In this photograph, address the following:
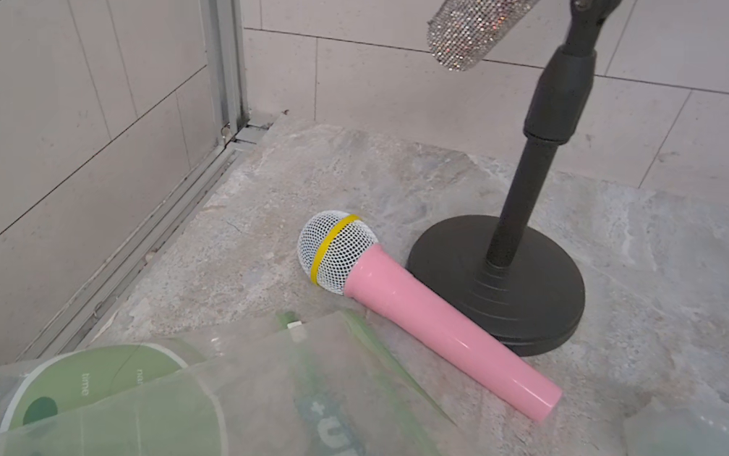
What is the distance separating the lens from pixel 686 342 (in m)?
0.33

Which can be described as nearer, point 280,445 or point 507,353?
point 280,445

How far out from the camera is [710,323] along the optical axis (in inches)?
13.58

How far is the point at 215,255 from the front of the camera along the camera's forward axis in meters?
0.35

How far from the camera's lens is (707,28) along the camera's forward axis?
0.41 metres

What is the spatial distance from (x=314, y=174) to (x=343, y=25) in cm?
13.9

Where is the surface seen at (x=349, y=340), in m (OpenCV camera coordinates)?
(-0.012, 0.066, 0.299)

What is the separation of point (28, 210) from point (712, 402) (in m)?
0.43

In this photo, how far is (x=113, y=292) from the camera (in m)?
0.34

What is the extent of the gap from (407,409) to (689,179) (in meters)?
0.33

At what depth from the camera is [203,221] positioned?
38.0cm

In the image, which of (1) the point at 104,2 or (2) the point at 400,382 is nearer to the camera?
(2) the point at 400,382

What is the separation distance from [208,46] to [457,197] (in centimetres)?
27.3

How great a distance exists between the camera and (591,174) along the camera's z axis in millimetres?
480

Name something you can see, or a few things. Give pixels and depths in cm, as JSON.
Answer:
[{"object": "pink microphone", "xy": [429, 321], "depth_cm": 29.4}, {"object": "stand", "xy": [498, 284], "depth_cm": 33.2}]

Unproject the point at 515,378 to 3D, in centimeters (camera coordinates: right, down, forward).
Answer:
(7.8, 7.8, 27.9)

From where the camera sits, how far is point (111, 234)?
377 mm

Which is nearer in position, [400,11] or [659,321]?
[659,321]
